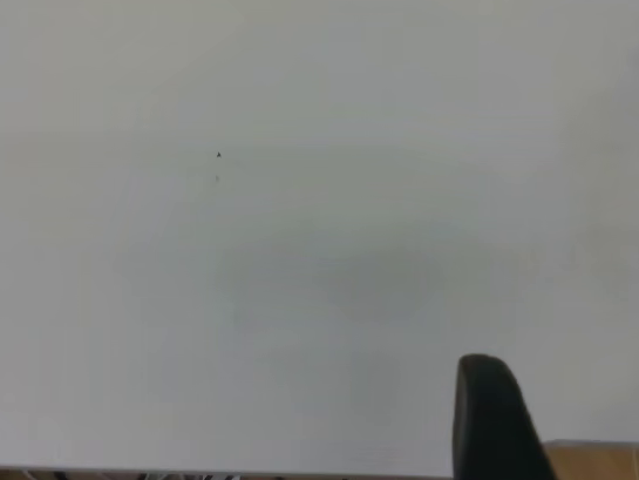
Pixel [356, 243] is 0.0 cm above the table.
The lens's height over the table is 47.1 cm.
